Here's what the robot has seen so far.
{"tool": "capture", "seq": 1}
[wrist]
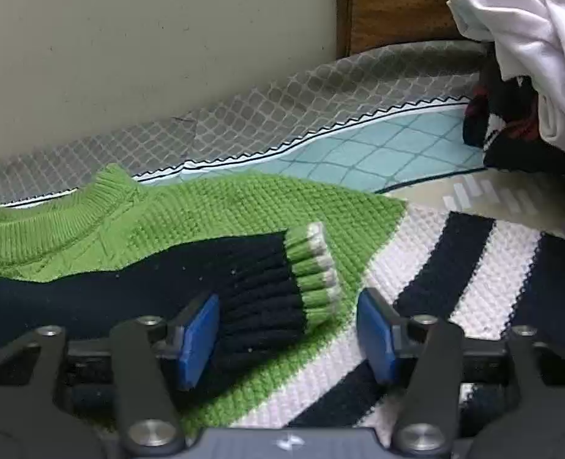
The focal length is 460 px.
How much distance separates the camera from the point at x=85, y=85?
Relative to the camera, the point at x=85, y=85 sits at a depth of 32.9 cm.
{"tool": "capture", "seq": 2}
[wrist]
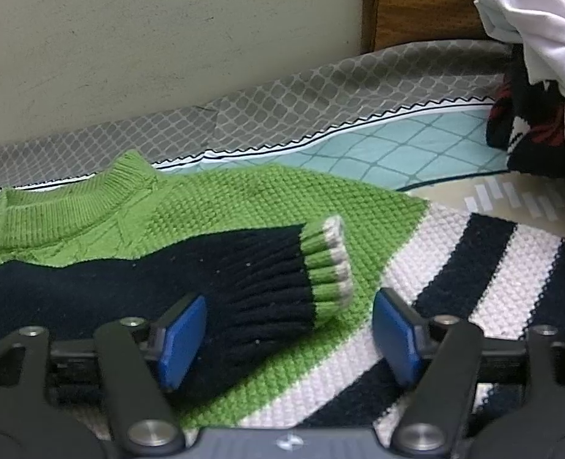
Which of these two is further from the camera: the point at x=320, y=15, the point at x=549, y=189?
Of the point at x=320, y=15 and the point at x=549, y=189, the one sitting further away is the point at x=320, y=15.
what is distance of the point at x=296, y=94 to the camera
The distance between the lens and the point at x=296, y=94 is 31.3 cm.
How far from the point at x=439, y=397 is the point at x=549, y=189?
In the real scene, the point at x=549, y=189 and the point at x=439, y=397 are separated by 14.9 cm, point to point.
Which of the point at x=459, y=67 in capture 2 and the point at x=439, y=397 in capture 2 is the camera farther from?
Of the two, the point at x=459, y=67 in capture 2 and the point at x=439, y=397 in capture 2, the farther is the point at x=459, y=67 in capture 2.
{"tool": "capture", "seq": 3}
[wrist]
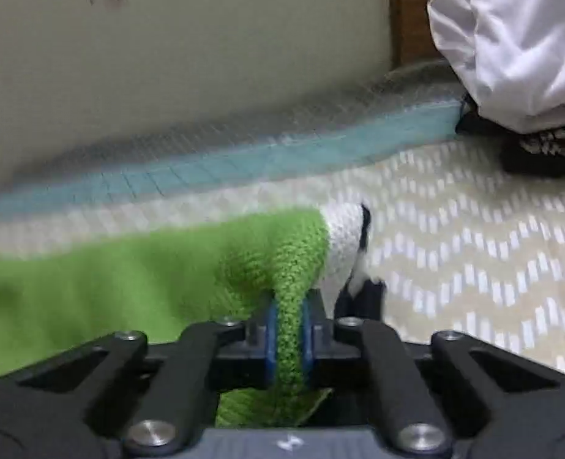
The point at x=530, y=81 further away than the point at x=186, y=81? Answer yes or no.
no
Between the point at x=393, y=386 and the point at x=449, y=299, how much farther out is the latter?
The point at x=449, y=299 is more remote from the camera than the point at x=393, y=386 by 13.7 cm.
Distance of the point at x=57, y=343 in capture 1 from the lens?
Seen from the camera, the point at x=57, y=343 in capture 1 lies at a depth of 8.5 cm.
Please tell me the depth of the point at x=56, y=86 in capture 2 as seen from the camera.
The depth of the point at x=56, y=86 in capture 2 is 34.1 cm.
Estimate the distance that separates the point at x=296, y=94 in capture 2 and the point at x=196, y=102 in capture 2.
A string stretched from the point at x=296, y=94 in capture 2 to the point at x=196, y=102 in capture 2 would measure 8.4 cm.
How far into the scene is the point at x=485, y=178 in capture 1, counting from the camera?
The estimated depth of the point at x=485, y=178 in capture 1 from the camera is 19.9 cm.
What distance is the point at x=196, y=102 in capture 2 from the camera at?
The camera is separated from the point at x=196, y=102 in capture 2 by 34.4 cm.
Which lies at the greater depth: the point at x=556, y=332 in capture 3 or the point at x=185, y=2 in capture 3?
Between the point at x=556, y=332 in capture 3 and the point at x=185, y=2 in capture 3, the one lying at greater depth is the point at x=185, y=2 in capture 3.
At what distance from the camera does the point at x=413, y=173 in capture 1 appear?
Looking through the camera, the point at x=413, y=173 in capture 1 is about 21.8 cm away.
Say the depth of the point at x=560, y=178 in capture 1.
The photo places the point at x=560, y=178 in capture 1 at a depth of 18.2 cm.
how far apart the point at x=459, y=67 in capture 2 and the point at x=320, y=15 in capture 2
The direct distance between the point at x=459, y=67 in capture 2 and the point at x=320, y=15 in capture 2 works out to 10.4 cm.
